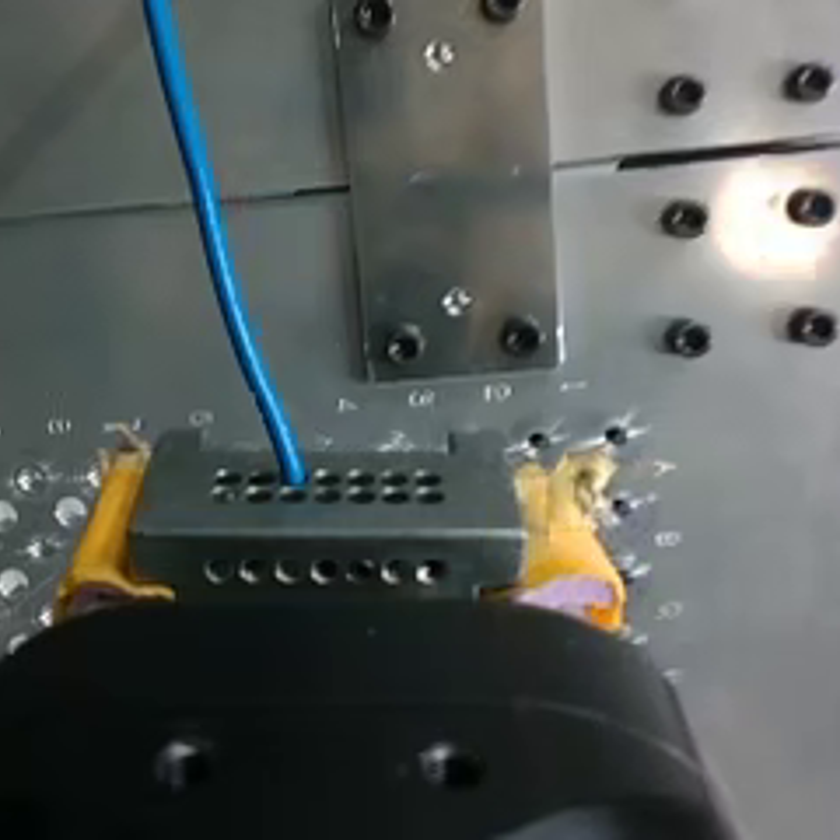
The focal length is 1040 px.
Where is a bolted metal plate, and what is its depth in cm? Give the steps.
Position in the image: (442, 71)
Opposite edges: (352, 191), (547, 180)
Apparent size = sqrt((547 - 352)^2 + (191 - 180)^2) = 195 px
Actual size: about 4.9 cm
Depth = focal length * actual size / apparent size = 1040 * 4.9 / 195 = 26.1 cm
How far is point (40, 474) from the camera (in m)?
0.293
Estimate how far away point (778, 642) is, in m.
0.286
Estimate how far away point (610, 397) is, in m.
0.276
